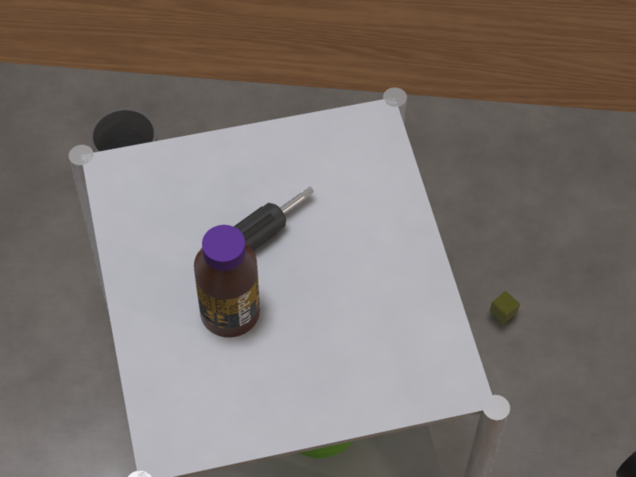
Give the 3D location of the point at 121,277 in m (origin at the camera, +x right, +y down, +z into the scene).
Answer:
(-0.151, 0.030, 1.074)

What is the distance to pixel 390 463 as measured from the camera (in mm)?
1290

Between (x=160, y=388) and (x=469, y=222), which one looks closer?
(x=160, y=388)

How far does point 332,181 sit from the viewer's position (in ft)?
3.679

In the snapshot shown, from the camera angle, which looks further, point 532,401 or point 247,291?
point 532,401

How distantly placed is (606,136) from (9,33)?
4.885 feet

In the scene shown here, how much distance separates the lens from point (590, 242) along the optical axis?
1.422 meters

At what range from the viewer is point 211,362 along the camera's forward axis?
103.7 centimetres

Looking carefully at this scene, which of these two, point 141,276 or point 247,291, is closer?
point 247,291

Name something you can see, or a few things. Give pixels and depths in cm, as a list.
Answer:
- bottle (226, 282): 98.4 cm

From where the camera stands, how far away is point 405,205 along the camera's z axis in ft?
3.642

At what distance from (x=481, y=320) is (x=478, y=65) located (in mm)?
1318

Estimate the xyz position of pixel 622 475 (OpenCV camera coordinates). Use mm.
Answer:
(249, 194, 1144)

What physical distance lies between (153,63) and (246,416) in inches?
66.37

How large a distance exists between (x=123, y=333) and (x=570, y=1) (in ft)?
6.065

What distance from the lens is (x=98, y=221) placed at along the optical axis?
1.100 meters

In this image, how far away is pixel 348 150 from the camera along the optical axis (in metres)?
1.137

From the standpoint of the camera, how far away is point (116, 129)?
139.2 centimetres
